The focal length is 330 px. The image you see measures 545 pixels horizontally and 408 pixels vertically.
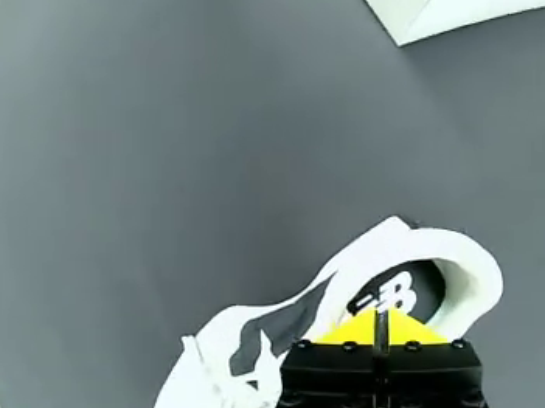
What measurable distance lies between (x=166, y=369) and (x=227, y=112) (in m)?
0.229

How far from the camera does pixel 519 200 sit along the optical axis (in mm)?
253

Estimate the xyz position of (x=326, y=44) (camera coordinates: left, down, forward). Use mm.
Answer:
(-43, -151, 281)

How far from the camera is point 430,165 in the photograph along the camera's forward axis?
0.860 ft

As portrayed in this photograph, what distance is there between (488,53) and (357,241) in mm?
256

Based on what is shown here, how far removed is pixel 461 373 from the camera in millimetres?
59

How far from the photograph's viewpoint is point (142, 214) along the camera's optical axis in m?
0.271

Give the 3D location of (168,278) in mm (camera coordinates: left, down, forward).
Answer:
(91, 61, 263)

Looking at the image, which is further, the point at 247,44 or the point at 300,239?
the point at 247,44

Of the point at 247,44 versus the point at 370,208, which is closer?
the point at 370,208

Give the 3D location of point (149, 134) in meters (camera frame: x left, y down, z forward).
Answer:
(0.115, -0.059, 0.279)

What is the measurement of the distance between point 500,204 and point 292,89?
8.86 inches

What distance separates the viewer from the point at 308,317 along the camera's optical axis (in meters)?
0.249

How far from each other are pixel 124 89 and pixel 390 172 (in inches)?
10.51

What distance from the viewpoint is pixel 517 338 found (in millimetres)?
236

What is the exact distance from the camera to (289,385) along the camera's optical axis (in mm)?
70

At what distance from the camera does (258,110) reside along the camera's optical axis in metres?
0.276

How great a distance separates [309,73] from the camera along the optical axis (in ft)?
0.912

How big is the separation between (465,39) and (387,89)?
0.122 meters

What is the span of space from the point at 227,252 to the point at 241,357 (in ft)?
0.285
